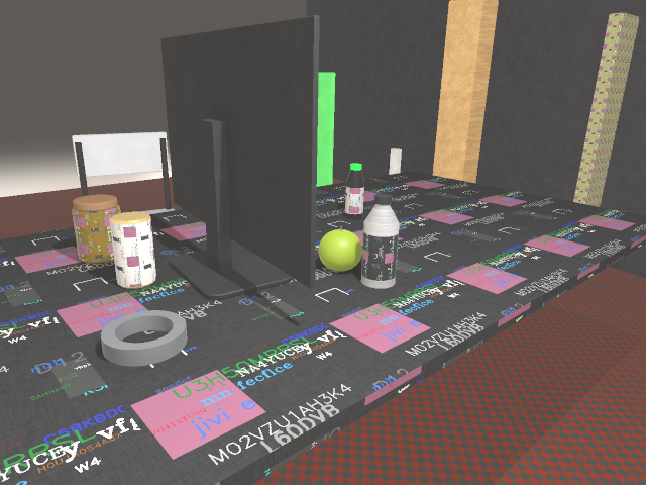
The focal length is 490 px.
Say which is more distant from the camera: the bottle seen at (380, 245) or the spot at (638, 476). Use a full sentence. Depth comparison of the bottle seen at (380, 245) and the spot at (638, 476): the farther is the spot at (638, 476).
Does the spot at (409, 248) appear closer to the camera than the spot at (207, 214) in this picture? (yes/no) No.
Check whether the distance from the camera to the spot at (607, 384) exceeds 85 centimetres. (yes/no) Yes.
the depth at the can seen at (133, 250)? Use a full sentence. The can seen at (133, 250) lies at roughly 81.9 centimetres from the camera.
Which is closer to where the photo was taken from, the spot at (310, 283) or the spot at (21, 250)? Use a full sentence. Of the spot at (310, 283) and the spot at (21, 250), nearest the camera position is the spot at (310, 283).
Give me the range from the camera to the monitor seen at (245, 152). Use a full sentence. Looking through the camera, the monitor seen at (245, 152) is about 77.7 centimetres away.
